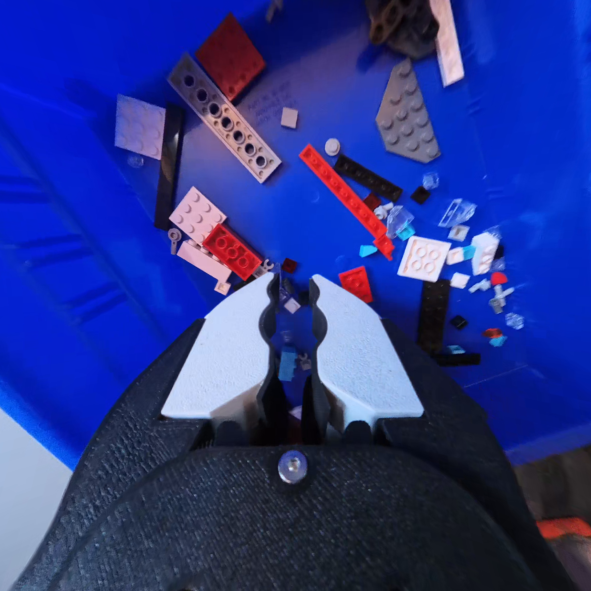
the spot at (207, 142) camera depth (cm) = 13.6
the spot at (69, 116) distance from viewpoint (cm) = 12.3
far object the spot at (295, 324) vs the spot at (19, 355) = spot at (295, 324)
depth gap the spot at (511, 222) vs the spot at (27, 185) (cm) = 4.3
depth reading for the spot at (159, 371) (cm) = 7.4
